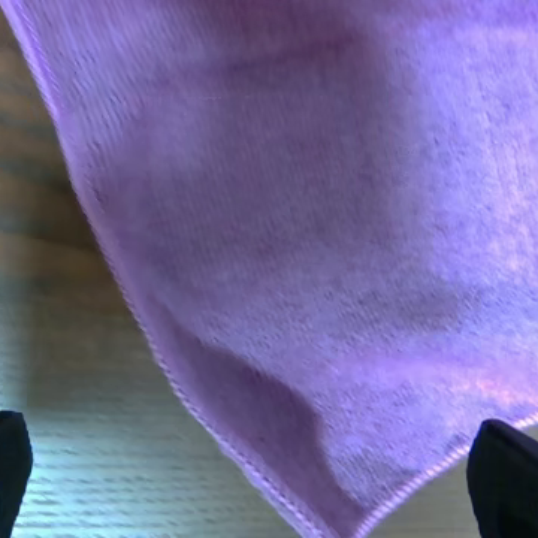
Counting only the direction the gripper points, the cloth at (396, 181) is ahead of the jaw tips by 9.3 cm.
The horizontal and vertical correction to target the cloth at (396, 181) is 5.3 cm to the right and 2.6 cm up.
